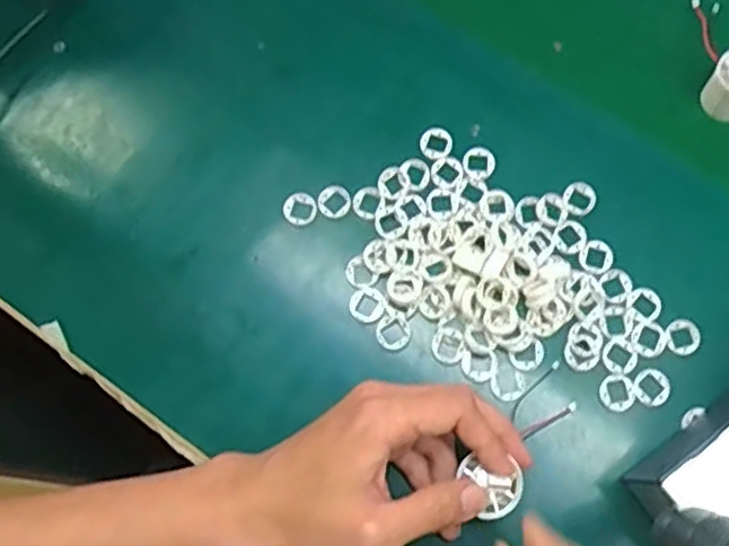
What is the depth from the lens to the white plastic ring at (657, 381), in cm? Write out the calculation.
Edge pixels: (631, 387), (671, 387)
Real size parallel to the image plane ≈ 2.5 cm
Apparent size = 671 − 631 = 40 px
Focal length ≈ 730 px
Distance from the camera = focal length × real size / apparent size = 730 × 2.5 / 40 = 45.6 cm
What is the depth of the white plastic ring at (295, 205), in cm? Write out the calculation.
Edge pixels: (281, 210), (318, 210)
Real size parallel to the image plane ≈ 2.5 cm
Apparent size = 318 − 281 = 37 px
Distance from the camera = focal length × real size / apparent size = 730 × 2.5 / 37 = 49.3 cm
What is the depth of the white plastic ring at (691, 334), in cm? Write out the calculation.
Edge pixels: (683, 319), (683, 356)
Real size parallel to the image plane ≈ 2.4 cm
Apparent size = 356 − 319 = 37 px
Distance from the camera = focal length × real size / apparent size = 730 × 2.4 / 37 = 47.4 cm
